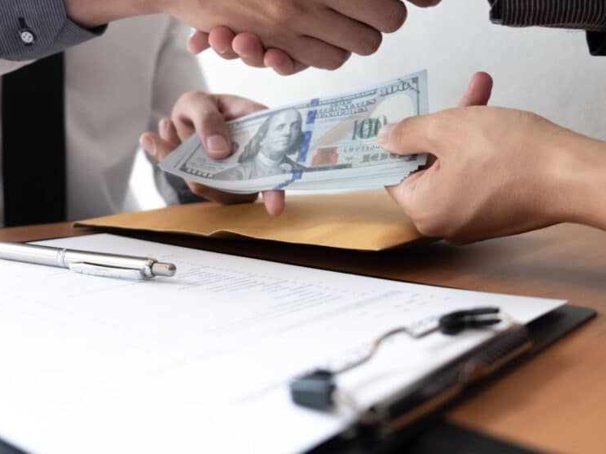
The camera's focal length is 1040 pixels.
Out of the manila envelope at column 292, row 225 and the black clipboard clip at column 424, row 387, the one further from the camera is the manila envelope.
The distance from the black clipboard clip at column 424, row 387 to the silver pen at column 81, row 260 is 24.5 centimetres.
